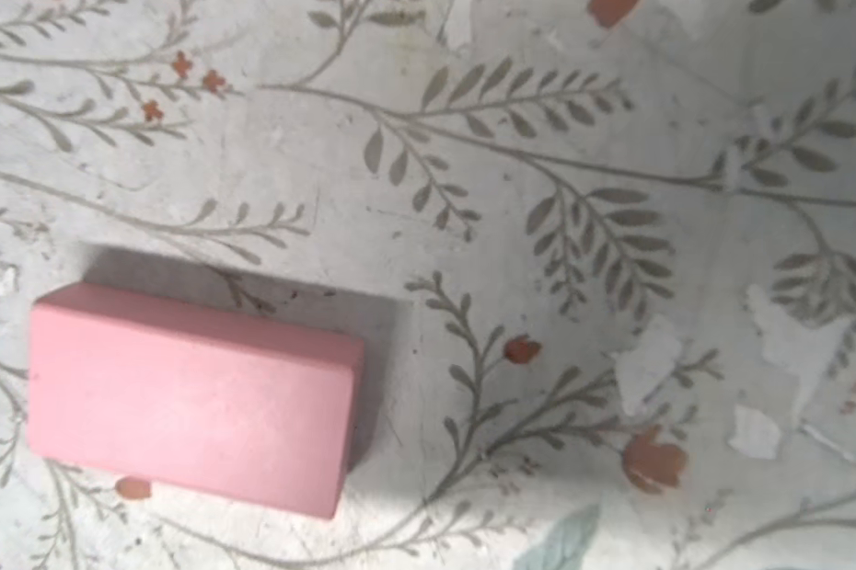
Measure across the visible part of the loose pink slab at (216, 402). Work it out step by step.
True size ≈ 6.0 cm
Endpoints: (28, 365), (353, 430)
Size in pixels = √((353 − 28)² + (430 − 365)²) = 331 px
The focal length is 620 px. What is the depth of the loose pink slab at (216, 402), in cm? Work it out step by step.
Depth = focal length × true size / size in pixels = 620 × 6.0 / 331 = 11.2 cm
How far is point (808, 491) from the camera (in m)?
0.116
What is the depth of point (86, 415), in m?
0.114
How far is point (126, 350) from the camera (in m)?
0.110
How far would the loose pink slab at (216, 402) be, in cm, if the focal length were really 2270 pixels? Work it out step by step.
Depth = focal length × true size / size in pixels = 2270 × 6.0 / 331 = 41.1 cm
